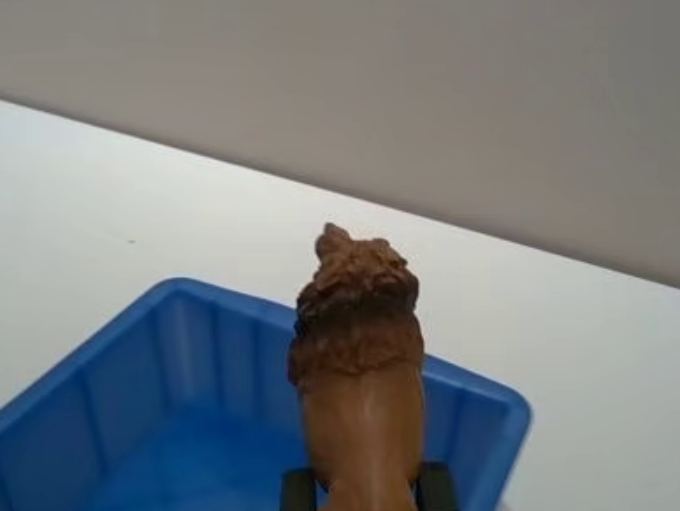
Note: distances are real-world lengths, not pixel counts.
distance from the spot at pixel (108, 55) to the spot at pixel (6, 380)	0.333 meters
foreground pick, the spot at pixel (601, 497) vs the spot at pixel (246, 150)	the spot at pixel (601, 497)
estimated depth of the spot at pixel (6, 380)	0.370 meters
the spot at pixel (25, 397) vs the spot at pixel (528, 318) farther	the spot at pixel (528, 318)
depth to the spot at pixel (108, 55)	0.603 meters
